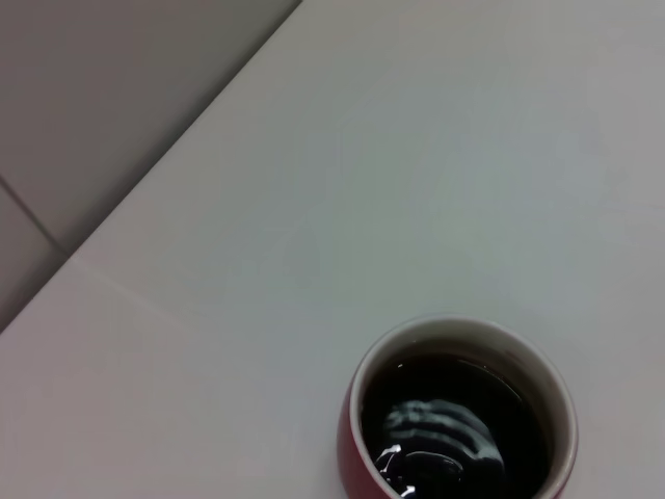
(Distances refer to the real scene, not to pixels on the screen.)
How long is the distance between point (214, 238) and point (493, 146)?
0.18 metres

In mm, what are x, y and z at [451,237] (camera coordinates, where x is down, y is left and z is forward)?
(-8, -72, 364)

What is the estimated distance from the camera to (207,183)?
393 mm

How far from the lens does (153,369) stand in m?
0.34

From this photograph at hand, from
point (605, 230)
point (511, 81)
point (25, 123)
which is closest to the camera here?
point (25, 123)

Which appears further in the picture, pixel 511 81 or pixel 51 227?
pixel 511 81

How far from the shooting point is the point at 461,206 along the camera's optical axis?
374 millimetres

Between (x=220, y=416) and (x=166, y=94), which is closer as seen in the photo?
(x=220, y=416)

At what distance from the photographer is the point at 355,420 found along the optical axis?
0.23 metres

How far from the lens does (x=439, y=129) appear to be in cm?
40.3

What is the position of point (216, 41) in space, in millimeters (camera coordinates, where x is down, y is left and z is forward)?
(-137, 71, 414)

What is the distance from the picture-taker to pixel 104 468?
0.31 meters

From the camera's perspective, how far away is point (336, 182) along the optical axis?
388 mm

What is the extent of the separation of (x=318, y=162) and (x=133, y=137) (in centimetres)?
11.3

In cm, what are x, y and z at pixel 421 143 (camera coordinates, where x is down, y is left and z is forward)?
(-6.8, -6.0, 39.8)

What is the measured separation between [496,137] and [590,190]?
0.07 meters

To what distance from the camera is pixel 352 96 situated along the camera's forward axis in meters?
0.42

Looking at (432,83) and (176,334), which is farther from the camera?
(432,83)

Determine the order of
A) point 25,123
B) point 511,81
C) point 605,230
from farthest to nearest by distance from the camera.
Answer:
1. point 511,81
2. point 605,230
3. point 25,123

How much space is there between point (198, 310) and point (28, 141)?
121 mm

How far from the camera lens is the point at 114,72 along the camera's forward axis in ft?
1.14

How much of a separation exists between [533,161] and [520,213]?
0.04 m

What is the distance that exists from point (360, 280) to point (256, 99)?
15.2cm
